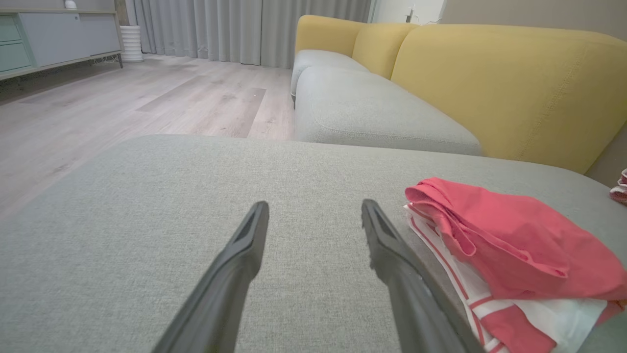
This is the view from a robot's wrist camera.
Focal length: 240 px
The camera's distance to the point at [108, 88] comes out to 1794 mm.
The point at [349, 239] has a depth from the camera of 249 mm.
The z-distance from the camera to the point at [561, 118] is 606 mm.
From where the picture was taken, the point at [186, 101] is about 1739 mm away.
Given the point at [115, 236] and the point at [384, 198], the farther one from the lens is the point at [384, 198].
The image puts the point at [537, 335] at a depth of 174 mm.
